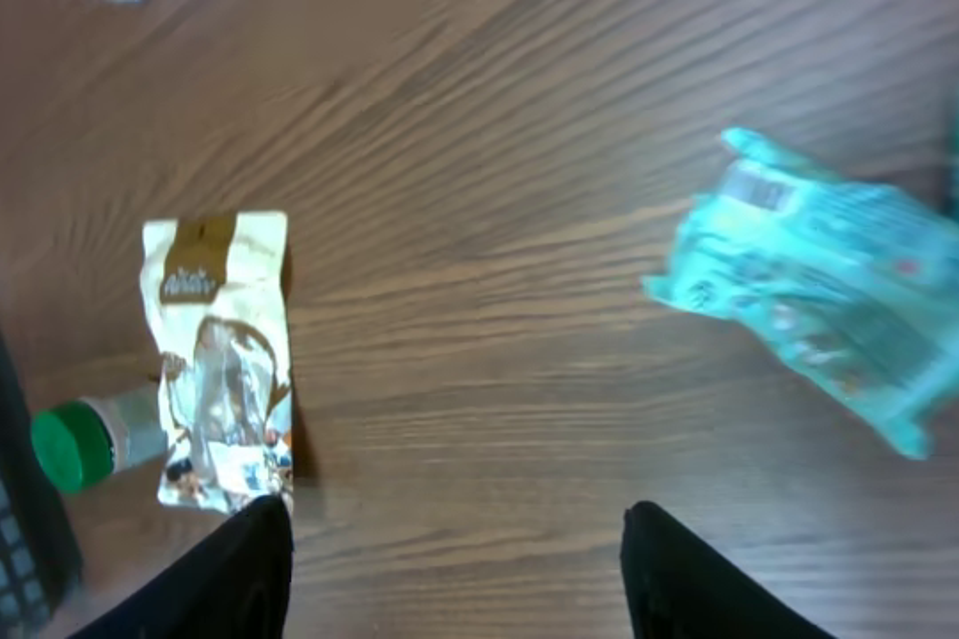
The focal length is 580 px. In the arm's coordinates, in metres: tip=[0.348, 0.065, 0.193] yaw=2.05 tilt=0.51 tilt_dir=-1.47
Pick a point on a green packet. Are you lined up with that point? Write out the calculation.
Green packet: pixel (879, 300)
Going straight down, the gripper lands at: (673, 299)
Gap right in the picture ≈ 0.076 m
Gap up in the picture ≈ 0.014 m
Picture right, in the arm's axes = (cos(yaw), sin(yaw)) = (cos(2.05), sin(2.05)) = (-0.461, 0.887)
Picture up, in the arm's axes = (-sin(yaw), cos(yaw)) = (-0.887, -0.461)
Move = gap right · picture right + gap up · picture up = 0.076 · (-0.461, 0.887) + 0.014 · (-0.887, -0.461) = (-0.047, 0.061) m
Target = tip + move = (0.348, 0.065) + (-0.047, 0.061) = (0.301, 0.126) m
Length of the move = √((-0.047)² + 0.061²) = 0.077 m
Lined up (within 0.02 m)? 0.077 ≥ 0.02, so no
